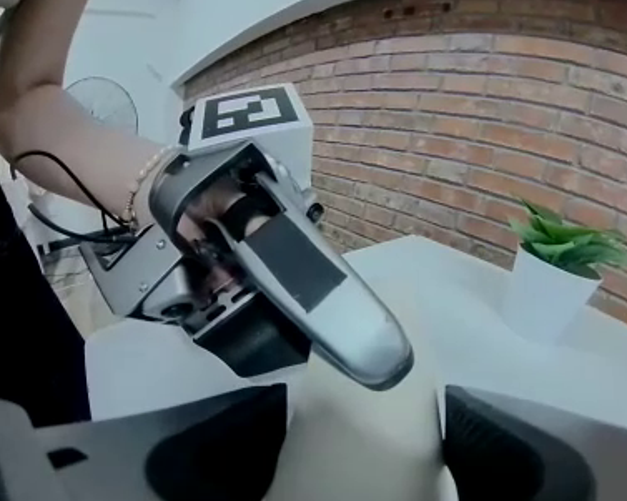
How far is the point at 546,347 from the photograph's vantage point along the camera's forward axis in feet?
0.685

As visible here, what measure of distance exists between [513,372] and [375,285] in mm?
200

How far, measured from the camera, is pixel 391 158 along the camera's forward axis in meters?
0.722

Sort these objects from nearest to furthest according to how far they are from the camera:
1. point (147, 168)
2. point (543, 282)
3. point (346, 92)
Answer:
point (147, 168), point (543, 282), point (346, 92)

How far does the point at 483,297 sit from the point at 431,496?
0.298 m

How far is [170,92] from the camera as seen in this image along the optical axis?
2.126 metres

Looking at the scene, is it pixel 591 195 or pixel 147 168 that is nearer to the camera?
pixel 147 168

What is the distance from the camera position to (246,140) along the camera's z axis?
13.7 cm

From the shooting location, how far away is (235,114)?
0.491ft

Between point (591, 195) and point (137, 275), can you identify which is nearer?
point (137, 275)

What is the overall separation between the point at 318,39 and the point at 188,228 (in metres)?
1.093

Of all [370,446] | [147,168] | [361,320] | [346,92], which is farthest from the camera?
[346,92]

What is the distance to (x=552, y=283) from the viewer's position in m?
0.188

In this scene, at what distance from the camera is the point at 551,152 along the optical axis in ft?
1.283

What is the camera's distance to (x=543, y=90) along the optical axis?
372 mm

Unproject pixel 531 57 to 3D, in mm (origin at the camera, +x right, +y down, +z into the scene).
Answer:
(474, -468, 368)

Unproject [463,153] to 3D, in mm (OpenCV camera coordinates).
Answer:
(375, -257, 555)

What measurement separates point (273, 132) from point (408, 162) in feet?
2.124

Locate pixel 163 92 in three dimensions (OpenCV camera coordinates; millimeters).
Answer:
(-1464, -1481, 2099)

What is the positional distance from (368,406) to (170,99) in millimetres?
2909

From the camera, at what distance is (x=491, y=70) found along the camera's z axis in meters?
0.449

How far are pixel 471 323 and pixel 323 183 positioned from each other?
80.9 cm

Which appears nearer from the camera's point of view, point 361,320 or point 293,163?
point 361,320
